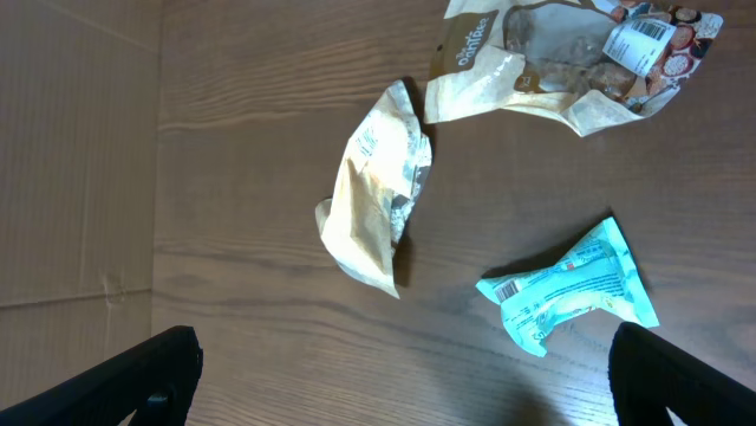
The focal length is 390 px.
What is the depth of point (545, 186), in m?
0.352
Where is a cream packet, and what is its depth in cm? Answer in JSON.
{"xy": [378, 188], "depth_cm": 40.0}
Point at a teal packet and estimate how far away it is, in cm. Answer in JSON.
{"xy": [567, 290], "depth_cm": 30.2}
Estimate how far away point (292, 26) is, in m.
0.496
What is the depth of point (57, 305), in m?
0.520
